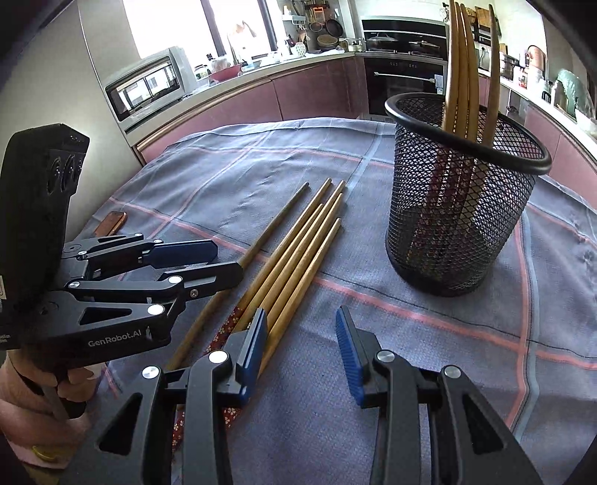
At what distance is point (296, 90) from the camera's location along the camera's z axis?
1028 millimetres

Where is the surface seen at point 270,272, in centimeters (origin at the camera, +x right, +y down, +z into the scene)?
(-1.9, 1.0, 15.3)

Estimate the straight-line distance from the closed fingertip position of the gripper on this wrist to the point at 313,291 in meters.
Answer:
0.022

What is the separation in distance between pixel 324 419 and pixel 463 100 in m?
0.191

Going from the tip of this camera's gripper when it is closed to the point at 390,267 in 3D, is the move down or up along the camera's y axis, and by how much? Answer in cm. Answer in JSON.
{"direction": "up", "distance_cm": 3.0}

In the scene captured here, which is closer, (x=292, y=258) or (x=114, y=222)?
(x=292, y=258)

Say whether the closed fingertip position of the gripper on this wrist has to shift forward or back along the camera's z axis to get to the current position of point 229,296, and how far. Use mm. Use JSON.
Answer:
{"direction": "forward", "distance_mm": 22}

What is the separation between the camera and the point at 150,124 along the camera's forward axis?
484 mm

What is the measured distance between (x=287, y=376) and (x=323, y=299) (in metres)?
0.051

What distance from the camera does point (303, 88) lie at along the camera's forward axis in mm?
1078

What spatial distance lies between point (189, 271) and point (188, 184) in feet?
0.667

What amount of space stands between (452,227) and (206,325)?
0.506ft

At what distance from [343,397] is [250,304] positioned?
0.078 meters

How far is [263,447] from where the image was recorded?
88 mm

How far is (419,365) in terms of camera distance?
0.322 ft

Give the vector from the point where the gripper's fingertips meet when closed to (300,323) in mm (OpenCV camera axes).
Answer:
(0, 2, 1)

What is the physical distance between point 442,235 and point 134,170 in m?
0.626

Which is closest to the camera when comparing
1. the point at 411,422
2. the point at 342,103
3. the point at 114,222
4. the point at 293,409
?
the point at 411,422

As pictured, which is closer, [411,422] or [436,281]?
[411,422]

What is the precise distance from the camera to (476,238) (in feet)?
0.273

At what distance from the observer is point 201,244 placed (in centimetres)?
16.5

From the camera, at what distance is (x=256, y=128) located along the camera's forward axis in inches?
13.76

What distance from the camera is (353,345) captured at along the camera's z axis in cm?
8.7

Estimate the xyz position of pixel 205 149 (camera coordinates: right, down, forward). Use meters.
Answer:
(-0.162, -0.186, 0.336)

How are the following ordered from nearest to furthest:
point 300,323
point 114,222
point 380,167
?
point 300,323 < point 380,167 < point 114,222

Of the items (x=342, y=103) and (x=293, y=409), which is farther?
(x=342, y=103)

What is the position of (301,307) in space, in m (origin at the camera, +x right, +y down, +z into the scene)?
(0.001, 0.030, 0.137)
